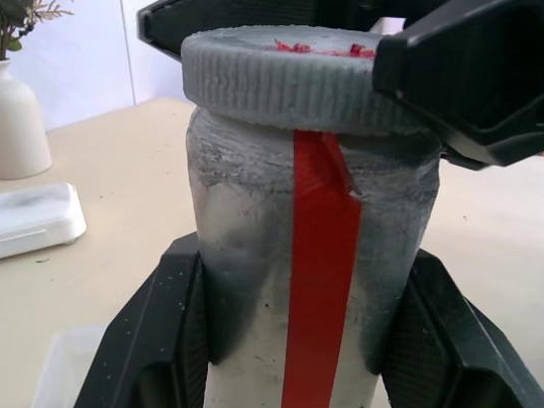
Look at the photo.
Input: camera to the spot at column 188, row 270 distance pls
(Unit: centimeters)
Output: ~7.3 cm
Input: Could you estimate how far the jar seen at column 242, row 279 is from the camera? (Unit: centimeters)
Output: ~6.7 cm
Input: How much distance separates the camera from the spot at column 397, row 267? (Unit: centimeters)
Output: ~6.6 cm
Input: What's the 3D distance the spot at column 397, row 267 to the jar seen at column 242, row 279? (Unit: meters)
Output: ~0.026 m
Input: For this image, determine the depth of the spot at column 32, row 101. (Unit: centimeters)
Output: ~47.9 cm
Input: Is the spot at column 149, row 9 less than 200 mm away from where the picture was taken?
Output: yes
